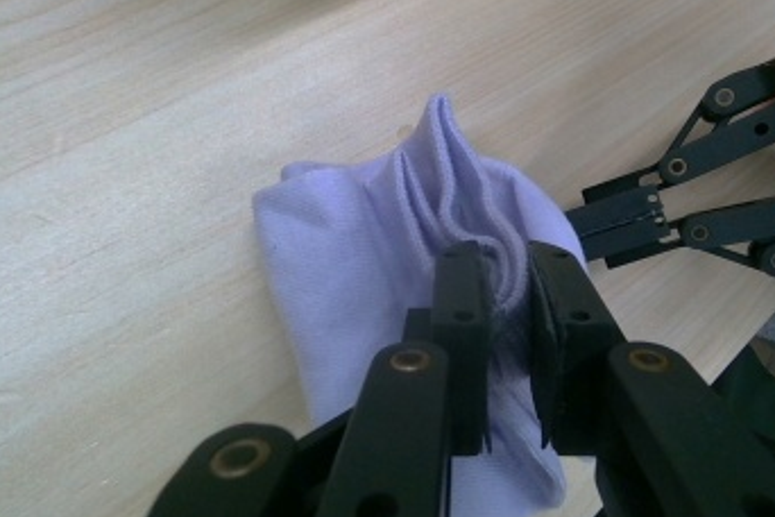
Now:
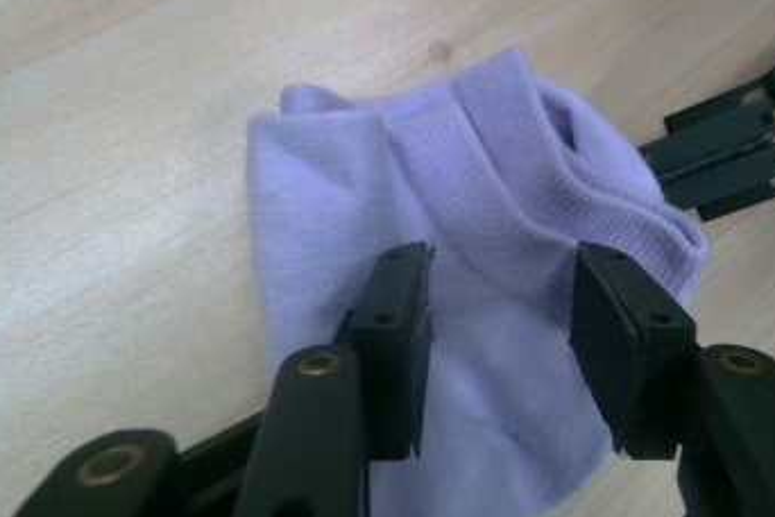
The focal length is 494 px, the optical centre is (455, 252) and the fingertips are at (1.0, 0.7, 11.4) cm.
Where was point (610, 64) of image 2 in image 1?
[545, 144]
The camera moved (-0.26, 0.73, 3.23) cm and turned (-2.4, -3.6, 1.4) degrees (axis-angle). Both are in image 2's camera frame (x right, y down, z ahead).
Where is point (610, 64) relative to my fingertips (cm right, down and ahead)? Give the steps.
Same point in image 1: (545, 144)
Lens distortion: small
Without the rotation = (545, 144) rotated by (2.4, 3.6, -1.4) degrees = (576, 118)
Disparity in y = 118 - 64 = 54 px
Pixels from centre = 118 - 252 = -134 px
Depth = (focal length * move down - pixels from centre * move ahead) / disparity = (494 * 0.73 - (-134) * 3.23) / 54 = (360.62 - (-432.82)) / 54 = 793.44 / 54 = 14.7 cm
Right of the camera = (x - centre x) * depth / focal length = (610 - 455) * 14.7 / 494 = 4.6 cm
Down from the camera = (y - centre y) * depth / focal length = (64 - 252) * 14.7 / 494 = -5.6 cm
From the fingertips = (right, down, depth) - fingertips = (4.6, -5.6, 14.7) - (1.0, 0.7, 11.4) = (3.6, -6.3, 3.3) cm
Between the fingers? no
